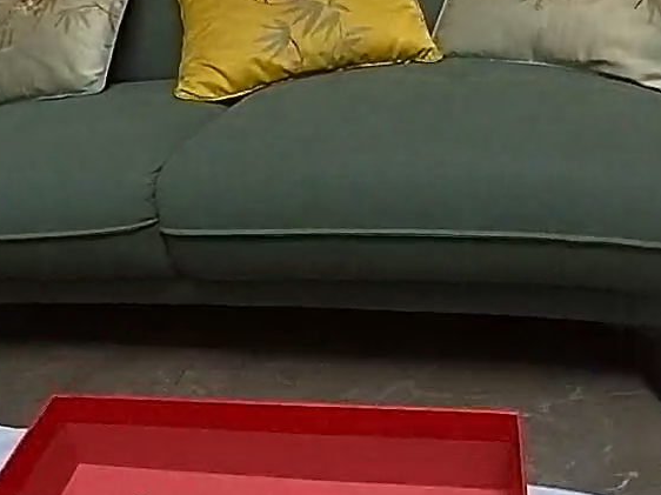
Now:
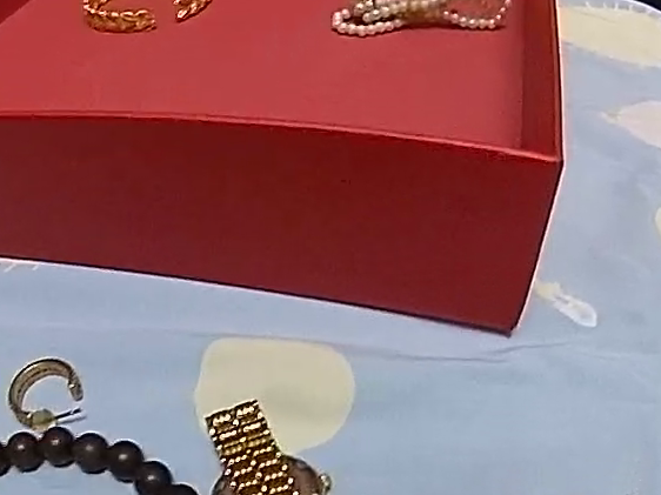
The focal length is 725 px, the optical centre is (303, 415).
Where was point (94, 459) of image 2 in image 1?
out of view
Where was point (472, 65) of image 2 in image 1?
out of view
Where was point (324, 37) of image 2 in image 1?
out of view
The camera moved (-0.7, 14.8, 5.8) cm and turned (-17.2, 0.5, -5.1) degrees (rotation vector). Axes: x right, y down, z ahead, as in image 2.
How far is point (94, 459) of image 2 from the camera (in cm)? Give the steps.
In image 1: out of view, so can't triangulate
Depth ~ 14.6 cm
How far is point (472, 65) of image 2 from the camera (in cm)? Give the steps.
In image 1: out of view, so can't triangulate
Depth ~ 23.5 cm
